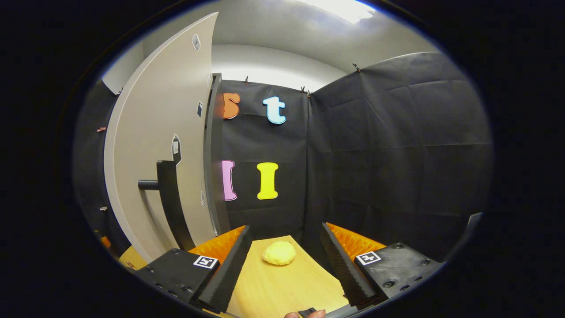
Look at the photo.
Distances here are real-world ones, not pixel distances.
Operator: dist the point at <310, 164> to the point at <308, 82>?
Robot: 1.014 m
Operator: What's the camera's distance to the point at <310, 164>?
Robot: 1.076 m
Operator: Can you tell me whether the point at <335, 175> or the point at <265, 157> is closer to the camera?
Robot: The point at <335, 175>
